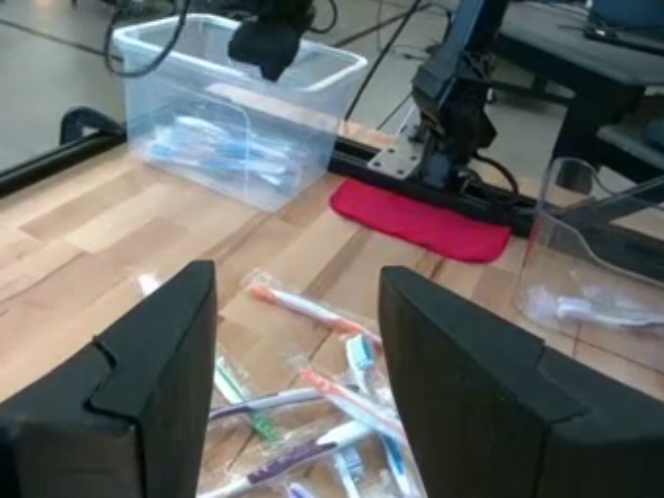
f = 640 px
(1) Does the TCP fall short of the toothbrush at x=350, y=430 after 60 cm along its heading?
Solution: No
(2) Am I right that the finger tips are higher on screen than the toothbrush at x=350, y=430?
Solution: Yes
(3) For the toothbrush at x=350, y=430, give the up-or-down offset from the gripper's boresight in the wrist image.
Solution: 23.5 cm down
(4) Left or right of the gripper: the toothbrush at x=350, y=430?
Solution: Right
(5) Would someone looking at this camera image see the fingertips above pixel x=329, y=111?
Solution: No
